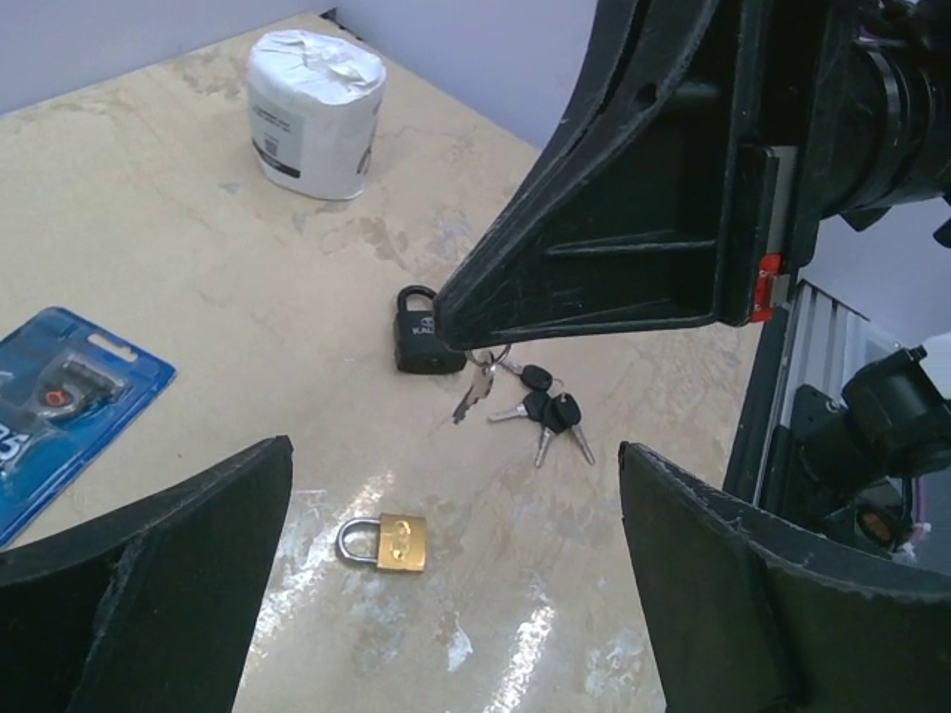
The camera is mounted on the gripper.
Cropping away the upper part of the picture bit by bit, which of the black padlock seen at (421, 352) or the brass padlock seen at (401, 545) is the last to remain?
Answer: the brass padlock
Sorting by position in the frame with the lowest in the image listed first, which of the brass padlock seen at (401, 545) or the black padlock seen at (421, 352) comes first?
Answer: the brass padlock
